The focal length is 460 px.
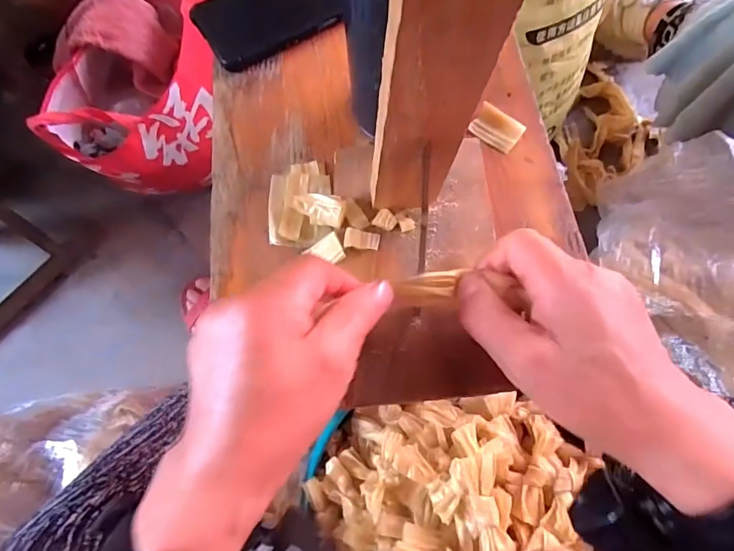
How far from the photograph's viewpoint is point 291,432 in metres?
0.187

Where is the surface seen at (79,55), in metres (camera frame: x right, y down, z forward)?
(-0.362, -0.277, 0.580)

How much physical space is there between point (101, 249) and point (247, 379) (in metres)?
0.738

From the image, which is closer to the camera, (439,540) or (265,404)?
(265,404)

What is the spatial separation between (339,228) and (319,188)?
0.119 feet

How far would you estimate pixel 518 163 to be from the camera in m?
0.316

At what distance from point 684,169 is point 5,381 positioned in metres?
1.083

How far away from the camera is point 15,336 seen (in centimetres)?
76.8

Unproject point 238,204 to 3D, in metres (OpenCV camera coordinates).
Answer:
(-0.087, -0.048, 0.313)

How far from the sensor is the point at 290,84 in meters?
0.351

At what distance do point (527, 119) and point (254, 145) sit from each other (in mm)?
196

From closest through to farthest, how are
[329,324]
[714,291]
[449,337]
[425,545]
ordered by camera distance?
[329,324], [449,337], [425,545], [714,291]

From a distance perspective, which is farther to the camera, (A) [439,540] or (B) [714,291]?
(B) [714,291]

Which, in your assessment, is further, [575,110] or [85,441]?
[575,110]

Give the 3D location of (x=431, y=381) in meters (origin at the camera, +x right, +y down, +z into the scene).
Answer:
(0.036, 0.059, 0.255)

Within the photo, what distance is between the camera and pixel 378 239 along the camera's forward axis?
288mm

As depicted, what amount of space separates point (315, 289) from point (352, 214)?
93mm

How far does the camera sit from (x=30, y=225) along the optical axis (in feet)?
2.445

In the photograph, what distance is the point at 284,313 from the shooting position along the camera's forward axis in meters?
0.190

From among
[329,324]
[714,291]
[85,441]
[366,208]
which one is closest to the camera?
[329,324]

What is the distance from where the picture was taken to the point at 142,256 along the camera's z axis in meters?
0.809

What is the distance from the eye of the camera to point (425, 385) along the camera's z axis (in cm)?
25.4

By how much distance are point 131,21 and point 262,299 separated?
0.564 m
